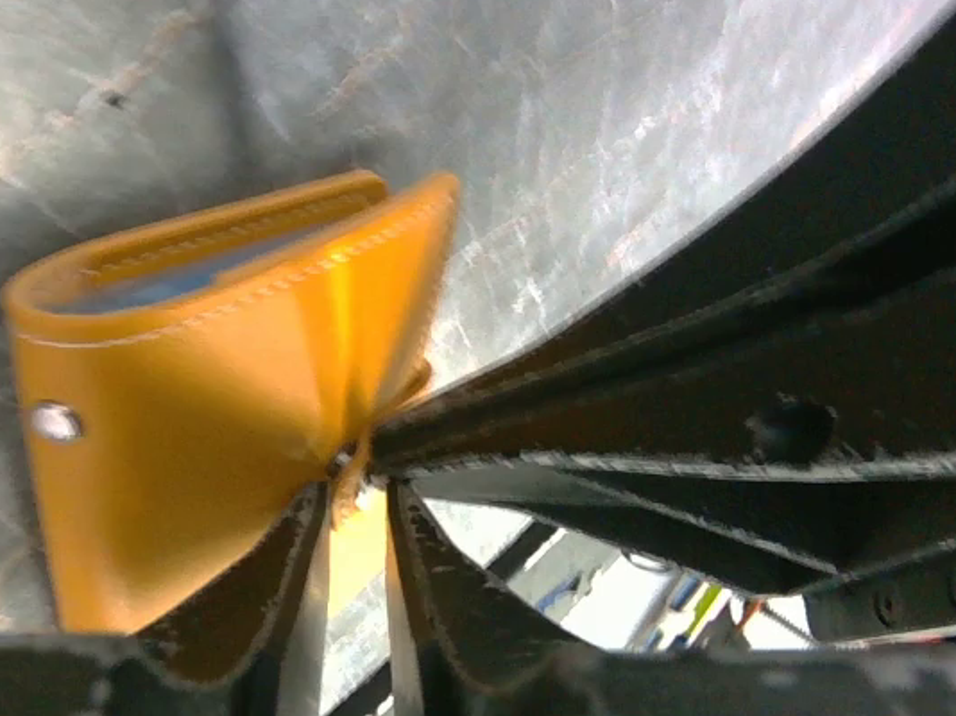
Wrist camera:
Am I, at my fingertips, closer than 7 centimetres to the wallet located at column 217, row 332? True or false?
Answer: True
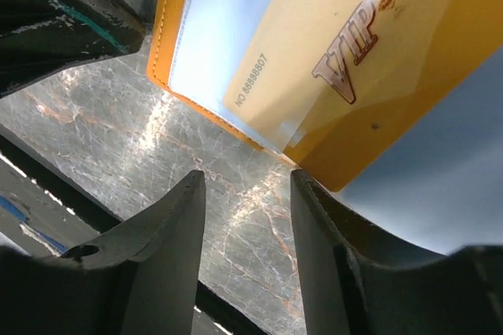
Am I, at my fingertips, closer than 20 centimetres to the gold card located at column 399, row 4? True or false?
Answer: True
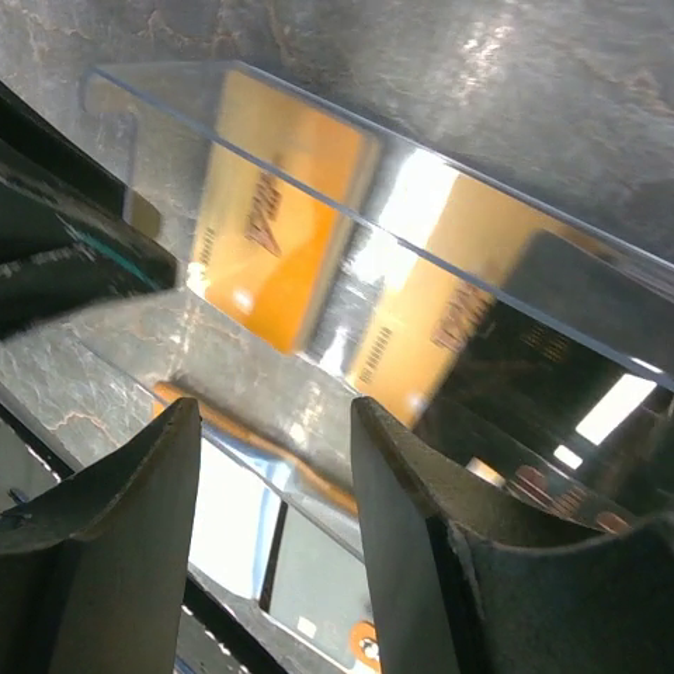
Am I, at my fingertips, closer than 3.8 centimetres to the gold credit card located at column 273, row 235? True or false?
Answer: False
